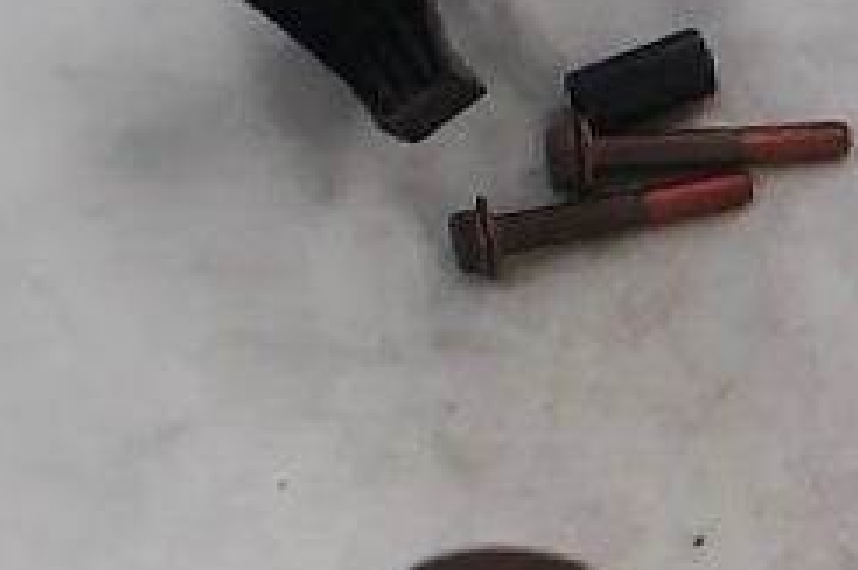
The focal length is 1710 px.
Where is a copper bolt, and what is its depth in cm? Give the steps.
Position in the image: (586, 162)
Endpoints: (548, 152), (849, 152)
Size in the image = 849 − 548 = 301 px
True size ≈ 7.4 cm
Depth = focal length × true size / size in the image = 1710 × 7.4 / 301 = 42.0 cm
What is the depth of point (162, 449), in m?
0.408
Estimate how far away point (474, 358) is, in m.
0.411
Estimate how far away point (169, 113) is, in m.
0.432
